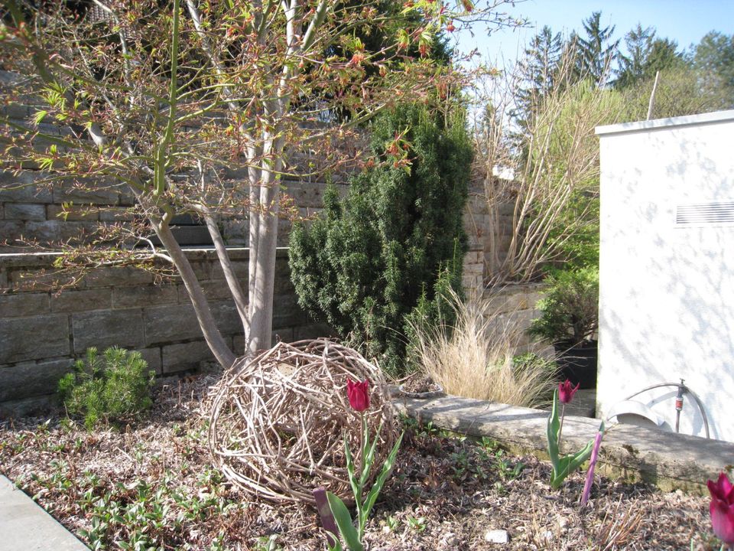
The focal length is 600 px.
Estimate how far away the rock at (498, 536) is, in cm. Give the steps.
Opposite edges: (484, 537), (508, 537)
Real size ≈ 9.3 cm
Size in the image = 508 - 484 = 24 px
Depth = focal length * real size / size in the image = 600 * 9.3 / 24 = 232.5 cm
